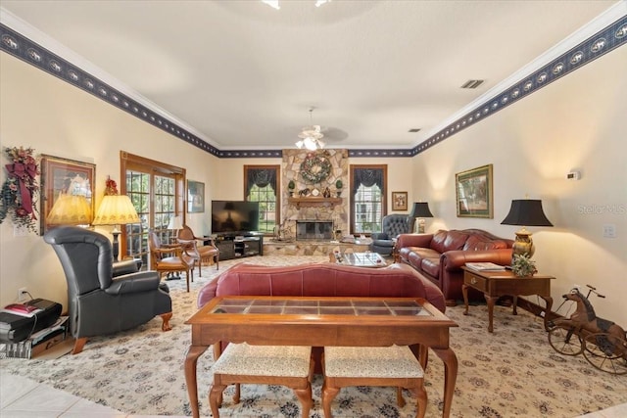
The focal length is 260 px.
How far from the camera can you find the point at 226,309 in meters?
1.50

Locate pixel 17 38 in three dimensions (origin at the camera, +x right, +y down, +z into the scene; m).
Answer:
(-2.86, -1.64, 2.55)

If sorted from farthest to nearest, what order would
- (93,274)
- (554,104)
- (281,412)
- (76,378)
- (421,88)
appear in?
(421,88) > (554,104) > (93,274) > (76,378) > (281,412)

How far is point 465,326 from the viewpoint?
2986 mm

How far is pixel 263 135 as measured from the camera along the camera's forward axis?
6.59m

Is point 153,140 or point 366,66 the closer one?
point 366,66

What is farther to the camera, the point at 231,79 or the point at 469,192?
the point at 469,192

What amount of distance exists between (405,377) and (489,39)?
10.9ft

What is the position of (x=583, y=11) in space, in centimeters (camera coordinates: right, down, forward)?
(247, -181, 242)

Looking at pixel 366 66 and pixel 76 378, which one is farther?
pixel 366 66

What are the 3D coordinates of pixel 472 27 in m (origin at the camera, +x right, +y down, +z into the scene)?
(1.57, -1.79, 2.61)

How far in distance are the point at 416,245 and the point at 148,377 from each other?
4.87m

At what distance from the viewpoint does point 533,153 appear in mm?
3438

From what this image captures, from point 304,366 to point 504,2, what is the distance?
3263 mm

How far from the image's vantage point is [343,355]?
4.99 feet

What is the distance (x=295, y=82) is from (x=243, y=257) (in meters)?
4.71

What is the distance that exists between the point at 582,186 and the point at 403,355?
9.54 feet

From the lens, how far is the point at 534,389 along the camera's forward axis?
6.40 ft

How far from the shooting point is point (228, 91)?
4035mm

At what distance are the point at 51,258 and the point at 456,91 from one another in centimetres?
571

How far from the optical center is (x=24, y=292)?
2619 millimetres

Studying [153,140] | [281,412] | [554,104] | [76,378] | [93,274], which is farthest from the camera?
[153,140]

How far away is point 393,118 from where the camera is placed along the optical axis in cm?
535
